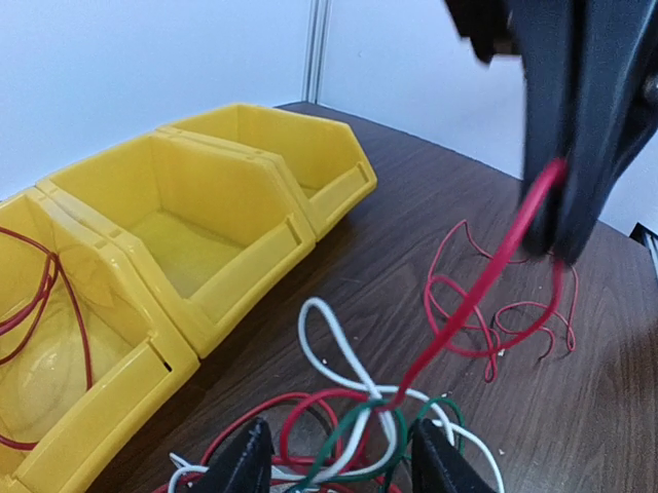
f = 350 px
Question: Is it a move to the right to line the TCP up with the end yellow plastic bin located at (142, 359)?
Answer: no

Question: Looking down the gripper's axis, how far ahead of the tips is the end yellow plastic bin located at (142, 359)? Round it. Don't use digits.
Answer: four centimetres

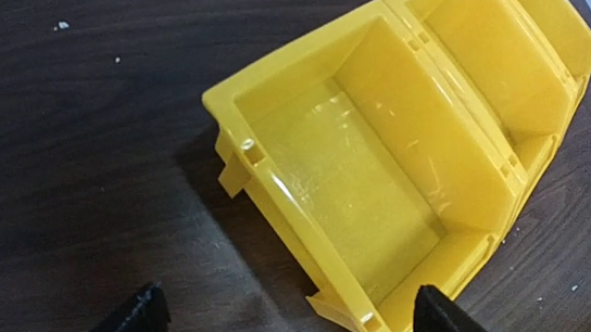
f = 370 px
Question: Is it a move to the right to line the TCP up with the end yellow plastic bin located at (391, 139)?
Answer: yes

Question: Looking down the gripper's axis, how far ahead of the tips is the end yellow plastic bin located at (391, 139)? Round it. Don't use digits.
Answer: fifteen centimetres

